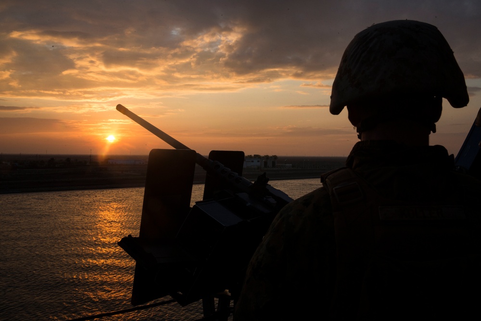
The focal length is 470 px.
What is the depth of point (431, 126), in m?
0.965
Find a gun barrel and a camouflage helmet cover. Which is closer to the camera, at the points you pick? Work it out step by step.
Gun barrel: at (212, 164), depth: about 212.7 cm
Camouflage helmet cover: at (398, 65), depth: about 99.0 cm
Compare the depths: 99.0 < 212.7
Closer: camouflage helmet cover
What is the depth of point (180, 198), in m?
1.769
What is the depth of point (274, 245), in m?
0.941
